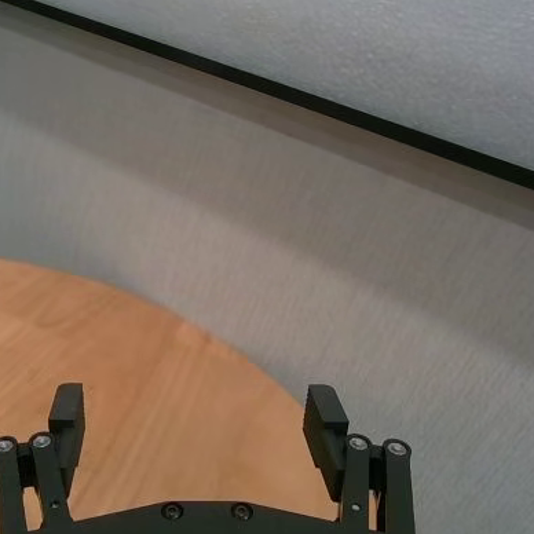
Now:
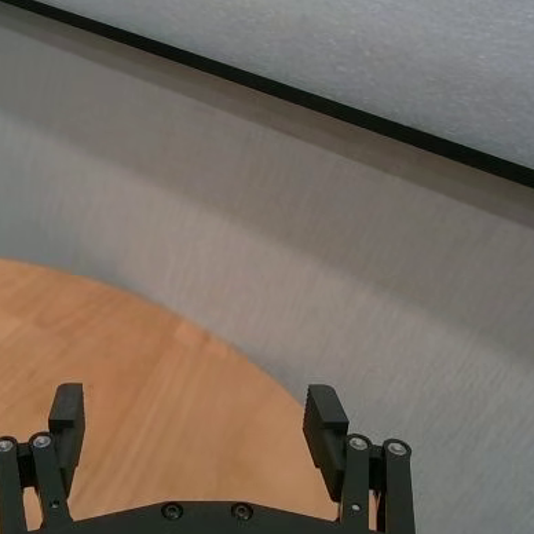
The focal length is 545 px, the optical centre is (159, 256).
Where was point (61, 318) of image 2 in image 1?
[62, 319]
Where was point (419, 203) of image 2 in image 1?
[420, 204]
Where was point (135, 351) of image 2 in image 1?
[136, 352]
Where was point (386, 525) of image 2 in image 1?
on the gripper
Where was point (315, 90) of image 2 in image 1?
[317, 91]
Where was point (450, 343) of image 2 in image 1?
[451, 345]
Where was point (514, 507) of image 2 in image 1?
[514, 509]
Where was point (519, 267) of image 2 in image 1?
[521, 269]
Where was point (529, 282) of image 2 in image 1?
[530, 284]
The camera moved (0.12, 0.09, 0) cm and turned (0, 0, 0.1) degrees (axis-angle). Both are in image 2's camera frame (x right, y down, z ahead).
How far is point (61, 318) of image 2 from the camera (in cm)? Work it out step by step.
In image 1: (62, 319)
Lens distortion: small
Corrected for the turn = (62, 319) rotated by (0, 0, -0.1) degrees = (62, 319)
Disparity in x = 62 − 61 = 1 px, too small to triangulate
Estimated depth ≈ 50.6 cm
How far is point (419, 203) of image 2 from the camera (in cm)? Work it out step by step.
In image 1: (420, 204)
Lens distortion: small
Corrected for the turn = (420, 204) rotated by (0, 0, -0.1) degrees = (420, 204)
Disparity in x = 420 − 419 = 1 px, too small to triangulate
Estimated depth ≈ 41.4 cm
